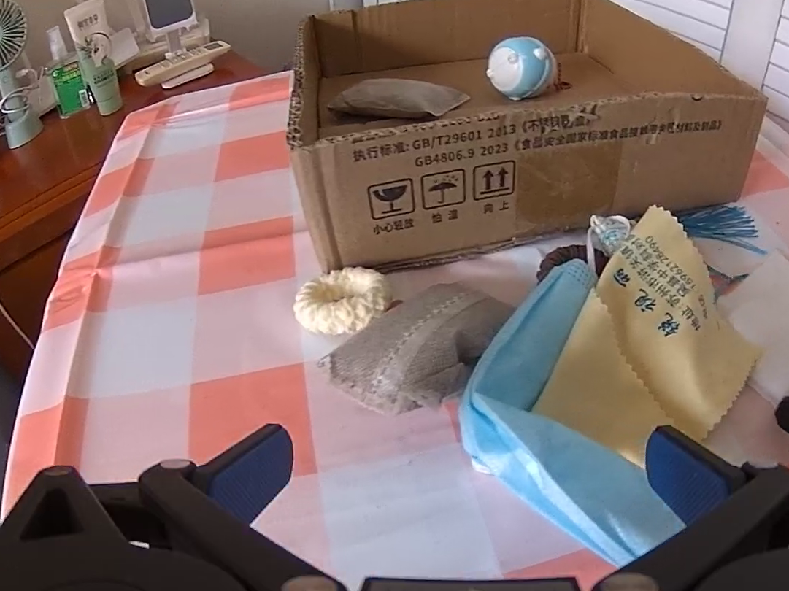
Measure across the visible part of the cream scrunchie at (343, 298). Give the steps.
True span ≈ 4.4 cm
Edge pixels: (294, 316), (389, 290)
Span in the image = √((389 − 294)² + (316 − 290)²) = 98 px
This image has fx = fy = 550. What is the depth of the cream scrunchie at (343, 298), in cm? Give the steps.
Depth = focal length × true span / span in the image = 550 × 4.4 / 98 = 24.7 cm
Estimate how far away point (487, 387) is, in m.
0.172
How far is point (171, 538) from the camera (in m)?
0.076
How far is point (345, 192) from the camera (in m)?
0.230
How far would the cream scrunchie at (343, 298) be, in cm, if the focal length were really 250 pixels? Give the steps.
Depth = focal length × true span / span in the image = 250 × 4.4 / 98 = 11.2 cm
